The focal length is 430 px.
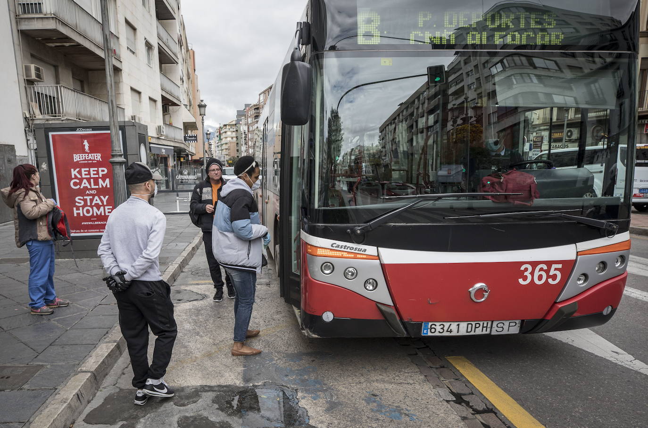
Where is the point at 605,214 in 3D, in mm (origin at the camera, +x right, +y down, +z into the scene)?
(2295, 6, 3469)

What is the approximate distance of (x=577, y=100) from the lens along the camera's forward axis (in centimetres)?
343

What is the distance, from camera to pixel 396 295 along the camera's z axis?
3314 millimetres

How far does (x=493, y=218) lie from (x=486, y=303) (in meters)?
0.68

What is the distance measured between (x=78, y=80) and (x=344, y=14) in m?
20.4

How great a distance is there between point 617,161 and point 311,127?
2.50 meters

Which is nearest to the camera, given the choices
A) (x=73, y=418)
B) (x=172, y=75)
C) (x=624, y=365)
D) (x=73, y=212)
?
(x=73, y=418)

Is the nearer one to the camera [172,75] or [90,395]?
[90,395]

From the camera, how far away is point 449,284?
333 cm

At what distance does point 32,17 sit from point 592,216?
17649 millimetres

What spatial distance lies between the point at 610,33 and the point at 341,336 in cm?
324

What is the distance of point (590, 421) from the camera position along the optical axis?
9.43 feet

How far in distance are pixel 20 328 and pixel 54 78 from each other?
1654cm

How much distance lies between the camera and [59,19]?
1494 cm

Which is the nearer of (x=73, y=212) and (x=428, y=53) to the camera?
(x=428, y=53)

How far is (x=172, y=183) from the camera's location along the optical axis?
26.6 metres

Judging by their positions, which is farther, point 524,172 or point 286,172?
point 286,172

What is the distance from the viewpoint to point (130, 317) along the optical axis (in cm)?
308

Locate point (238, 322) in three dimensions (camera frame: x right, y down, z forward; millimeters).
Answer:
(-798, 1015, 3994)

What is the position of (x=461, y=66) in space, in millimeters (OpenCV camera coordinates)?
(1062, -1146, 3301)

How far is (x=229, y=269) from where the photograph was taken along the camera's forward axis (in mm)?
3846

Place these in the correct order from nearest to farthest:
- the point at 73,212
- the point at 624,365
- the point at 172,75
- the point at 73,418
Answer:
the point at 73,418
the point at 624,365
the point at 73,212
the point at 172,75

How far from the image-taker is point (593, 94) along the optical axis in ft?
11.3
